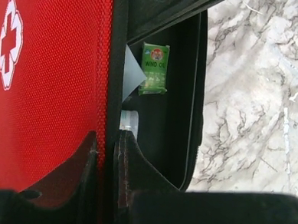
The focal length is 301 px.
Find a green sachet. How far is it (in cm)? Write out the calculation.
Position in the image: (154, 68)
Edges: (152, 94), (156, 45)
Apparent size = sqrt((156 - 152)**2 + (94 - 45)**2) = 49 px
Physical size ~ 6.1 cm
Distance = focal length * physical size / apparent size = 301 * 6.1 / 49 = 37.5 cm
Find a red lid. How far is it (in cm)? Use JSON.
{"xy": [53, 27], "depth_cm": 15.2}
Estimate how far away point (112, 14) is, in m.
0.13
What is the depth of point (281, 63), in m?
0.41
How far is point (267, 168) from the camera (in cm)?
40.6
